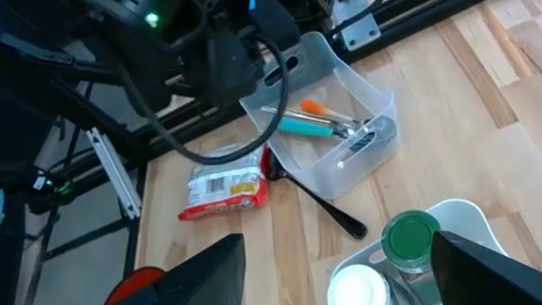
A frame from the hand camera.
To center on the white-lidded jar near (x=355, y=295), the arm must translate right.
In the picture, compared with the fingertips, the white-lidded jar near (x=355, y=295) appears lower.
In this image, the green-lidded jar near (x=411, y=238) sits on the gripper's right.
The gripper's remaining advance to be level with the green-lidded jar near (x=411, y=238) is 0.140 metres.
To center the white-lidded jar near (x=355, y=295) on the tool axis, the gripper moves 0.021 metres to the right and 0.107 metres down.
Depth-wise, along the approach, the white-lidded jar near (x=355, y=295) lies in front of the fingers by 0.124 metres.
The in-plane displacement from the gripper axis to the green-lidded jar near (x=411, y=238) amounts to 0.061 metres to the right and 0.070 metres down.
